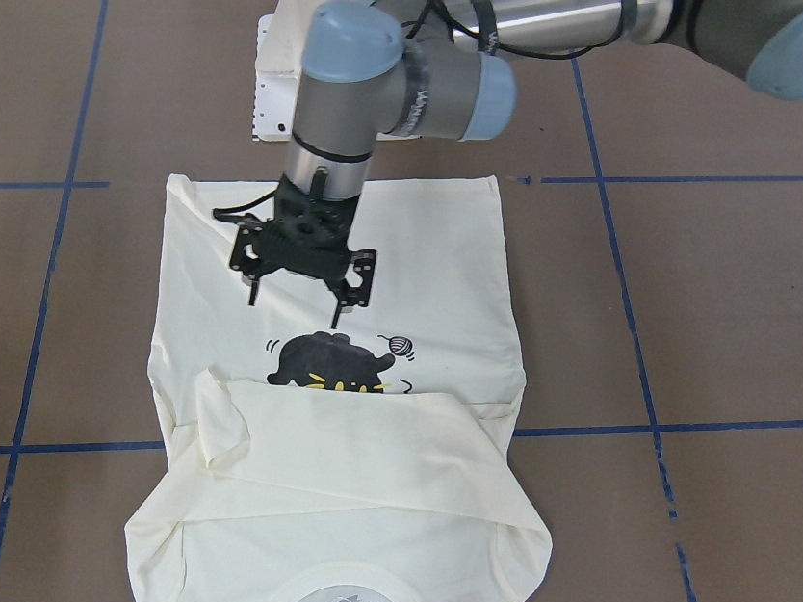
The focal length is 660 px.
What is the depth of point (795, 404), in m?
0.882
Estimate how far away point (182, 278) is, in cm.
91.5
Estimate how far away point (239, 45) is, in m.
1.113
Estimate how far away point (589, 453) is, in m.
0.843
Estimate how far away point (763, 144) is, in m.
1.068
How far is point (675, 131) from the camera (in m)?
1.069
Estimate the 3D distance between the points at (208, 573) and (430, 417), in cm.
31.9
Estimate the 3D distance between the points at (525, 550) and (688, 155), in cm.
69.1
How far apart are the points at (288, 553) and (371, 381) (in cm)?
23.5
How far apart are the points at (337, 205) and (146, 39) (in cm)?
73.1
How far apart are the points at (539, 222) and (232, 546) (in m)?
0.619
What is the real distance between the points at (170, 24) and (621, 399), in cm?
94.4
